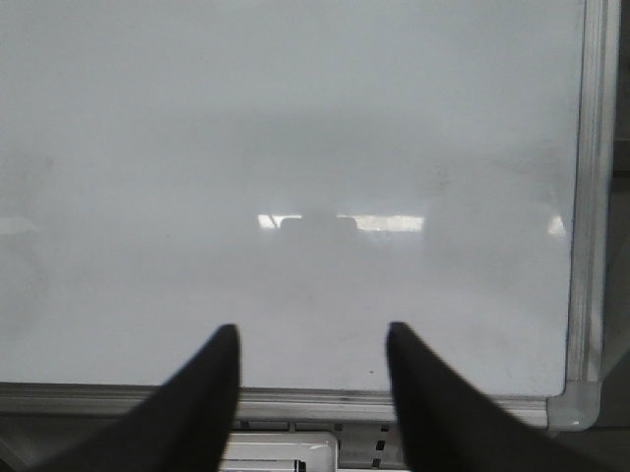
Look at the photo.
Prompt: 20 inches: is pixel [594, 269] farther than that from the camera?
Response: no

Prompt: From this vantage point, how far off is pixel [106, 271]? [inches]
Response: 11.5

Prompt: Find the distance between pixel [312, 66] and the camera. [inches]
Response: 11.0

Prompt: How far would I have to move to get from pixel [594, 269] to pixel [144, 412] in a straight line? [inches]
Response: 11.1

